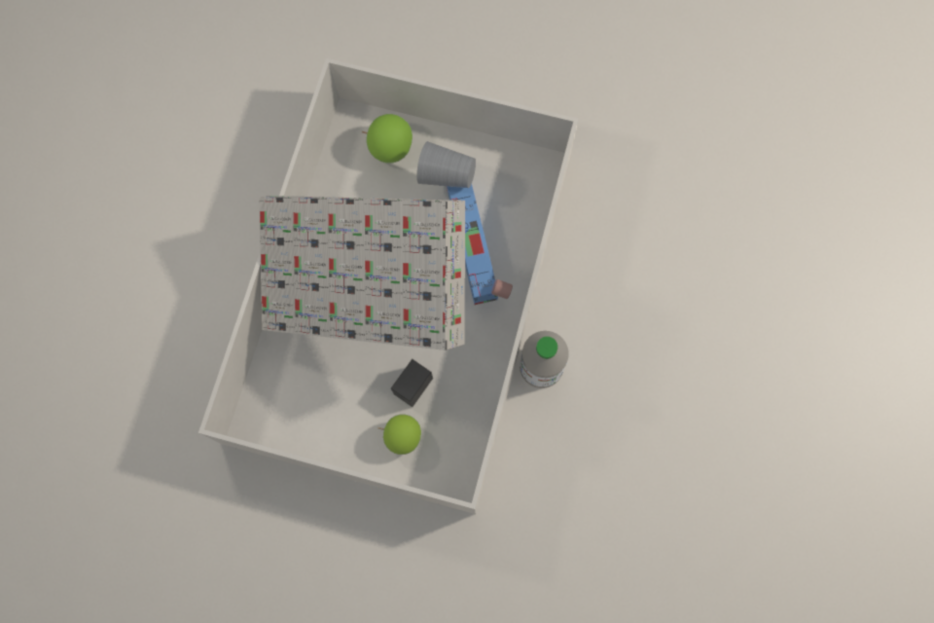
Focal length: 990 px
> What depth does the camera see the block at (412, 383) at in cm? A rough figure will do.
145 cm from the camera.
> how about the point at (786, 601), is it farther than 60 cm from the camera
Yes
> Taking 380 cm as the threshold, is the point at (844, 213) beyond it from the camera?
No
> Please determine how far apart the cylinder at (502, 289) and the cup at (445, 166) are. (Unit: cm) A rough figure will do.
Close to 21 cm.
> What's the depth of the cup at (445, 166) in this frame in cm? A rough figure will do.
That's 149 cm.
> Please verify whether the lens is less than 300 cm from the cylinder at (502, 289).
Yes
> Looking at this photo, what's the depth of the box at (475, 248) in cm? A rough figure will do.
It's roughly 151 cm from the lens.
